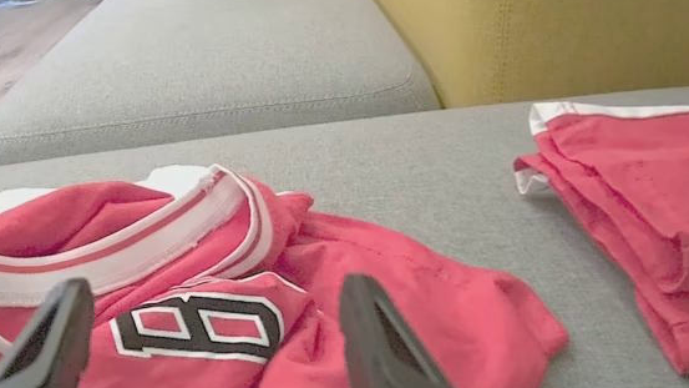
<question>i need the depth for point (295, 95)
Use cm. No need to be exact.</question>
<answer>Looks like 69 cm.</answer>
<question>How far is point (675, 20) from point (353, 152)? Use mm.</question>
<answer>Close to 376 mm.</answer>
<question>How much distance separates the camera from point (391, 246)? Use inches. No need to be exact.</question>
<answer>Looks like 12 in.</answer>
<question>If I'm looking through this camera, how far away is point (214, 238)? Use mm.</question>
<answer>Estimated at 269 mm.</answer>
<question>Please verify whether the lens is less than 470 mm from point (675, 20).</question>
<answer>no</answer>
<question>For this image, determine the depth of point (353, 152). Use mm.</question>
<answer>438 mm.</answer>
